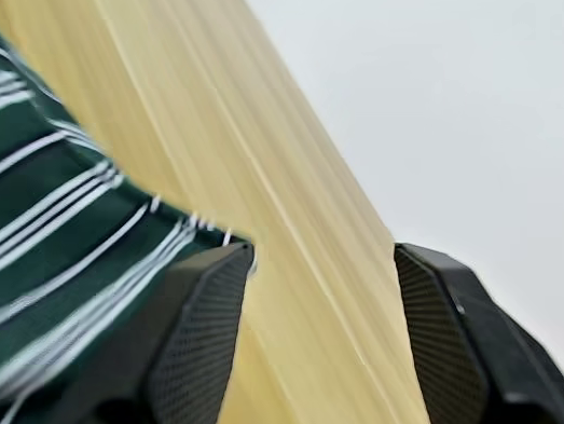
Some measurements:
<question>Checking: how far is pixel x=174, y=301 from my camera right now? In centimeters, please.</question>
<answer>6.5 centimeters.</answer>
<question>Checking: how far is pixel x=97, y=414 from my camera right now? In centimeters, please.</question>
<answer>4.9 centimeters.</answer>
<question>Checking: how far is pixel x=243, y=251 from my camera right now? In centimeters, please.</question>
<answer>9.2 centimeters.</answer>
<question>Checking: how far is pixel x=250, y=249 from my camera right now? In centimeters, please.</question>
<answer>9.9 centimeters.</answer>
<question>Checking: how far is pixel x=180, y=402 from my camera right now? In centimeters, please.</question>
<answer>6.2 centimeters.</answer>
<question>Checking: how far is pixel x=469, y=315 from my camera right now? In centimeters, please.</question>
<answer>6.0 centimeters.</answer>
